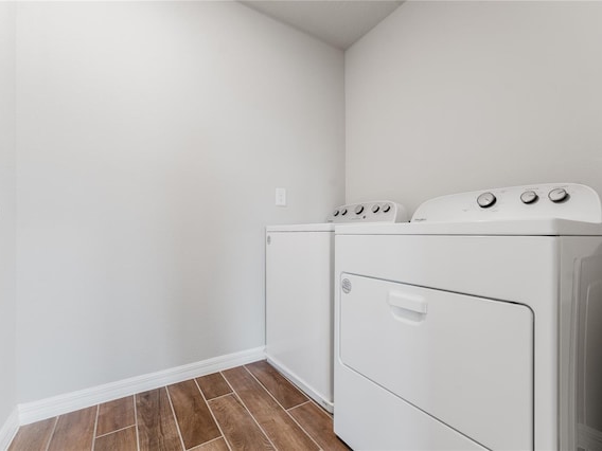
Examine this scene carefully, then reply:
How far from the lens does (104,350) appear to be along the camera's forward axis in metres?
1.31

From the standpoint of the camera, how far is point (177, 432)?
110 cm

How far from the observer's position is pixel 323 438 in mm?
1057

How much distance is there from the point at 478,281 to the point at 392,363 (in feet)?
1.23

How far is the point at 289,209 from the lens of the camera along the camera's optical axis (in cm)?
183

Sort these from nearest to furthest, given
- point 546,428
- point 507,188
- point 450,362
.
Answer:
point 546,428
point 450,362
point 507,188

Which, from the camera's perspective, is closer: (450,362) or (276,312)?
(450,362)

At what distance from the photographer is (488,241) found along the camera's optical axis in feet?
2.10

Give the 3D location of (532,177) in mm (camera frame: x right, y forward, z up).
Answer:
(936, 1116, 195)

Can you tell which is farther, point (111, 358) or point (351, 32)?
point (351, 32)

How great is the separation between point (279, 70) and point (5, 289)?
171 centimetres

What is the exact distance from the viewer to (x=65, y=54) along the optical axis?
1249 mm

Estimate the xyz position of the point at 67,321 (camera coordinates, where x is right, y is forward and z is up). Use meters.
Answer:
(-0.99, 1.24, -0.41)

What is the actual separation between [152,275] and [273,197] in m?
0.79

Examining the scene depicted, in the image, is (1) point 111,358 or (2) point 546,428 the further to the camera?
(1) point 111,358

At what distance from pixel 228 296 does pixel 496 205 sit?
1378mm

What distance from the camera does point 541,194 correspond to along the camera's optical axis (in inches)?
39.9

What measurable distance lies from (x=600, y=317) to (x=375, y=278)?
59 cm

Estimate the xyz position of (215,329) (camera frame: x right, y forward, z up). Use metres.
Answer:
(-0.46, 1.57, -0.57)

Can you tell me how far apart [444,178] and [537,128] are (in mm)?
419

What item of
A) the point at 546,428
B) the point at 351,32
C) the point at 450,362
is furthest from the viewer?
the point at 351,32

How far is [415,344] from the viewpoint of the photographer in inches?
31.1

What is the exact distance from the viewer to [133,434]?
1097 millimetres
